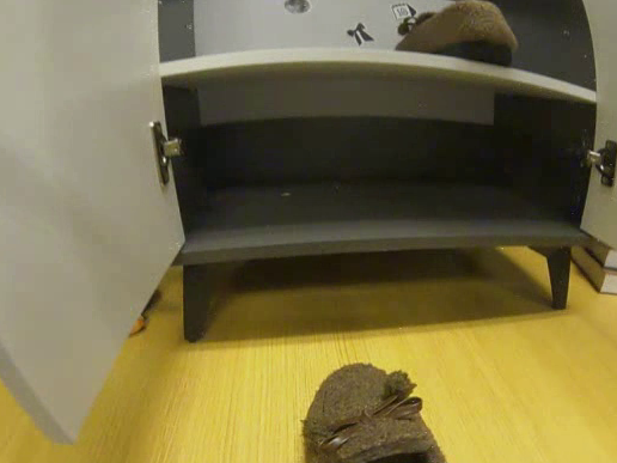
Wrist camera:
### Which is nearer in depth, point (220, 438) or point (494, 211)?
point (220, 438)

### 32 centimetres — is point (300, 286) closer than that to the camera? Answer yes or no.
no

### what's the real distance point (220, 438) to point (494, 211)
40.2 centimetres

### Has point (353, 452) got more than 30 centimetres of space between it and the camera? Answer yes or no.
no

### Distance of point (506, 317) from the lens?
39.3 centimetres

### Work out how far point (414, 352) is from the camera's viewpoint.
34.5 centimetres

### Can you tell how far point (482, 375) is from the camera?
30.5 centimetres

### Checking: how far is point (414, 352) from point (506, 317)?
13.9 centimetres

